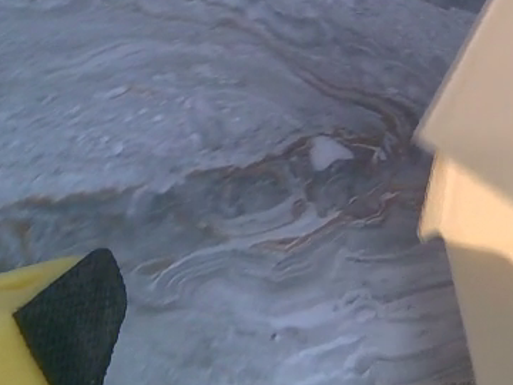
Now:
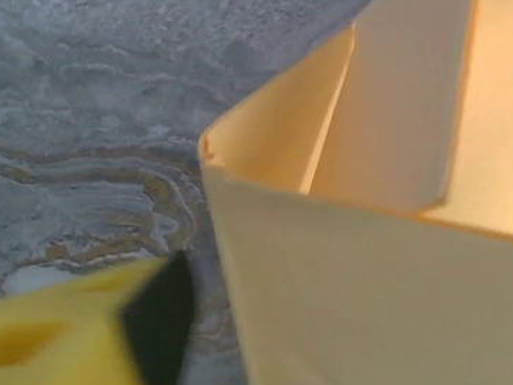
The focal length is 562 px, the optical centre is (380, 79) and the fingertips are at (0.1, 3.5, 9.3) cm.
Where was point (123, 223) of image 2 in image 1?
[370, 131]
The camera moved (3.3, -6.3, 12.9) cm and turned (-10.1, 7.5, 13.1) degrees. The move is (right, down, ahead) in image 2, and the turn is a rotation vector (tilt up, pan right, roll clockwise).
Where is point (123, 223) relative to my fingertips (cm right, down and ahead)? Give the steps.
Same point in image 1: (370, 131)
Lens distortion: small
Corrected for the turn = (370, 131) rotated by (10.1, -7.5, -13.1) degrees = (297, 42)
Shift in y = 42 - 223 = -181 px
Pixels from centre = 42 - 79 = -37 px
Depth = (focal length * move down - pixels from centre * move ahead) / shift = (562 * (-6.3) - (-37) * 12.9) / (-181) = (-3540.6 - (-477.3)) / (-181) = -3063.3 / (-181) = 16.9 cm
Right of the camera = (x - centre x) * depth / focal length = (123 - 380) * 16.9 / 562 = -7.7 cm
Down from the camera = (y - centre y) * depth / focal length = (223 - 79) * 16.9 / 562 = 4.3 cm
Offset = (right, down, depth) - fingertips = (-7.7, 4.3, 16.9) - (0.1, 3.5, 9.3) = (-7.8, 0.8, 7.6) cm
Would the fingertips close on that exact spot? no
